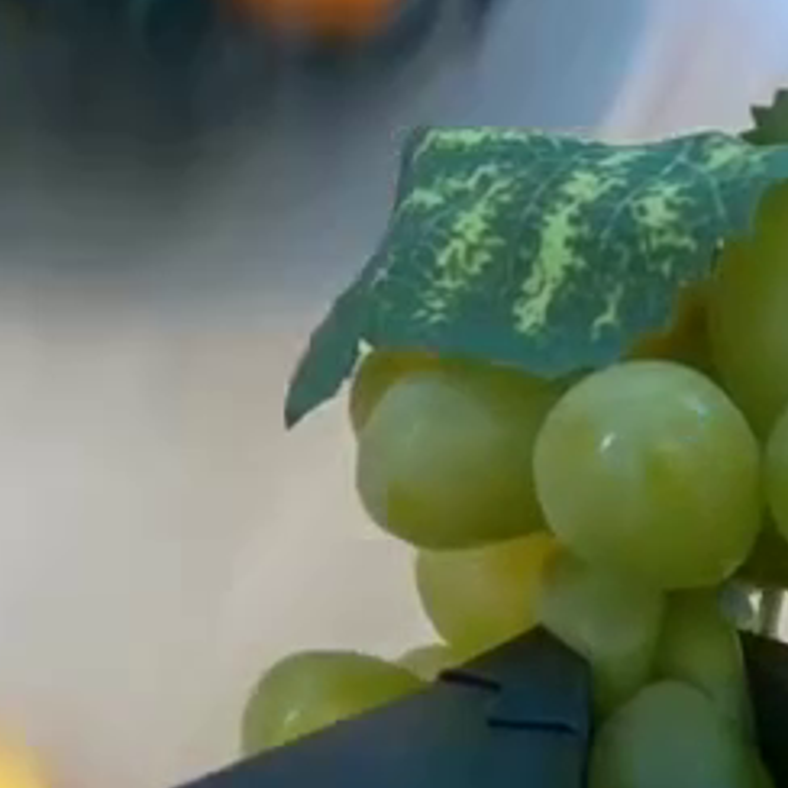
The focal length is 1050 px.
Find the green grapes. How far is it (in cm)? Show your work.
Pixel: (721, 482)
Edge pixels: (534, 476), (757, 476)
Apparent span = 757 − 534 = 223 px
True span ≈ 2.0 cm
Depth = focal length × true span ÷ apparent span = 1050 × 2.0 ÷ 223 = 9.4 cm
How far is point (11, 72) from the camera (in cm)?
29.7
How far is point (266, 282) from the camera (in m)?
0.31
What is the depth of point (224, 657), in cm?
27.8
